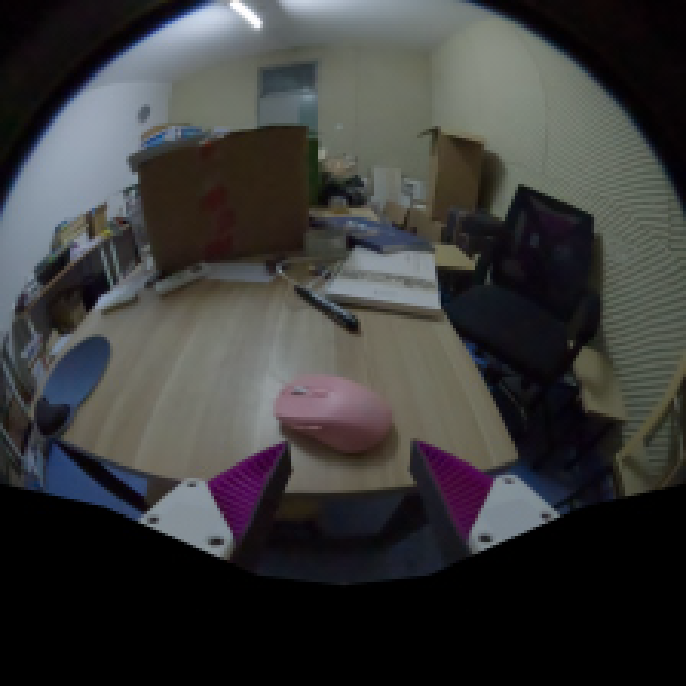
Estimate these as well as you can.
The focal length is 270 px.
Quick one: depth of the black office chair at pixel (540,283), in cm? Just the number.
93.1

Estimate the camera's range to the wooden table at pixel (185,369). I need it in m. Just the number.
0.299

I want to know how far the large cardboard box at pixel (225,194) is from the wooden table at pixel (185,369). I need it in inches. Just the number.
16.1

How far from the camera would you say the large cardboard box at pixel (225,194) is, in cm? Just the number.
48.3

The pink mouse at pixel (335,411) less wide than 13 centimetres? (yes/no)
yes

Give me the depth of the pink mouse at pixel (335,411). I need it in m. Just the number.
0.216

